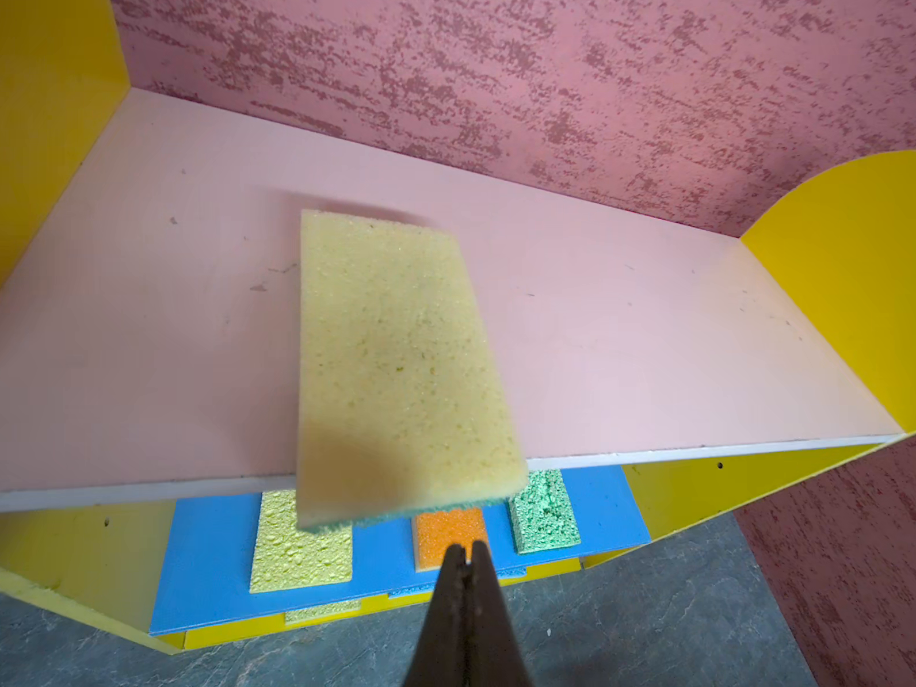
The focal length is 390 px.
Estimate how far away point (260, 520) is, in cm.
32.5
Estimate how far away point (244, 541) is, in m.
0.325
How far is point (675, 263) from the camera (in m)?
0.306
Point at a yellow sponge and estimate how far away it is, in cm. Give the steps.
Position in the image: (392, 358)
Endpoints: (300, 371), (499, 374)
Apparent span = sqrt((499 - 300)^2 + (374 - 371)^2) = 199 px
Physical span ≈ 6.8 cm
Distance = focal length * physical span / apparent span = 390 * 6.8 / 199 = 13.3 cm
